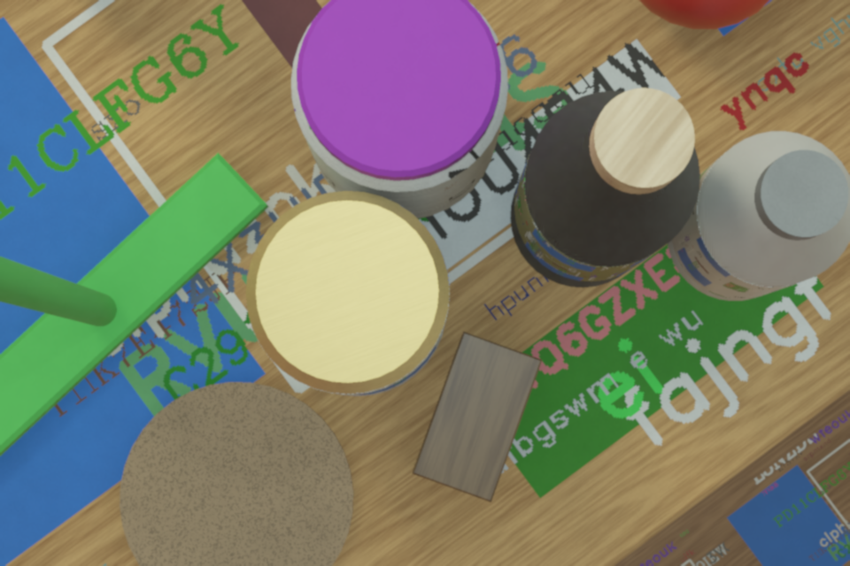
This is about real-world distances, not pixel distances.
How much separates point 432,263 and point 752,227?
11.4 centimetres

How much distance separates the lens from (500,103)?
0.688 m

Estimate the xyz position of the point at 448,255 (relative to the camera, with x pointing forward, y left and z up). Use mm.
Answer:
(795, -10, 12)

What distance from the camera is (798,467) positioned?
166.0cm

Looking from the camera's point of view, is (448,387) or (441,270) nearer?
(441,270)

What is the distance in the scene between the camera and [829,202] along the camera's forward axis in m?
0.646

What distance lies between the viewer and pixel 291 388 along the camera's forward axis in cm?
79.1

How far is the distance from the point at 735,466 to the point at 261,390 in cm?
20.0

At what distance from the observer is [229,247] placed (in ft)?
2.609

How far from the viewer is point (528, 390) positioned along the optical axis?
74.8cm

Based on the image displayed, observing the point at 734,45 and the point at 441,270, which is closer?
the point at 441,270

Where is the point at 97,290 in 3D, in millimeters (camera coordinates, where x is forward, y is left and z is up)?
(782, 135, -3)

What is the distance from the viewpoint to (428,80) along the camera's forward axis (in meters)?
0.671

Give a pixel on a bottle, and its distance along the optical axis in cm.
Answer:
(765,217), 65.0 cm

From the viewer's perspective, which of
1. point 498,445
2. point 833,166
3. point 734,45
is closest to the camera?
point 833,166

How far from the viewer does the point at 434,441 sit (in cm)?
74.6

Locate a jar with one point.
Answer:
(401, 98)

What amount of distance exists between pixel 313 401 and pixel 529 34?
0.180 meters

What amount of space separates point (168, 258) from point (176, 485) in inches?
3.71
